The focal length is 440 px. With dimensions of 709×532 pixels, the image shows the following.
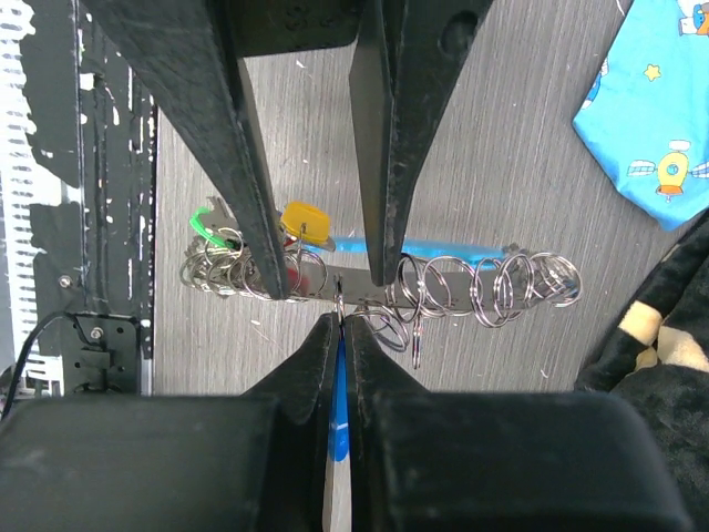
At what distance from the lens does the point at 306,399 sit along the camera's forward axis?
77 mm

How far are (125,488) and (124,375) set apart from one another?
0.45 m

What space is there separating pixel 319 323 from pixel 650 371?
0.38 meters

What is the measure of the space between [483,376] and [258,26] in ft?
1.33

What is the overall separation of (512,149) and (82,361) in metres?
0.45

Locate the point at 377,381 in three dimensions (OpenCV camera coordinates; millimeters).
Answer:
(6, 22, 87)

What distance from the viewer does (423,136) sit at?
10.3cm

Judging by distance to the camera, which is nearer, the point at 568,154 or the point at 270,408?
the point at 270,408

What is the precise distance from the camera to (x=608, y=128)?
37.0 cm

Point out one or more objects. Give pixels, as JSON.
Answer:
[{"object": "keyring", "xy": [443, 286]}]

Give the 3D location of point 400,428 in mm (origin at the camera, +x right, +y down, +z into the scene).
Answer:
(4, 12, 33)

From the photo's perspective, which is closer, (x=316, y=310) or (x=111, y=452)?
(x=111, y=452)

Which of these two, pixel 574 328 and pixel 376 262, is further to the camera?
pixel 574 328

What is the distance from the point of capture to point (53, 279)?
1.306 ft

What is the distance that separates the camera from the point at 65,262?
395mm

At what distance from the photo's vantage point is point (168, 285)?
0.41m

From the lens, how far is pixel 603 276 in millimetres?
424

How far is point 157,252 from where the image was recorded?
1.306 ft
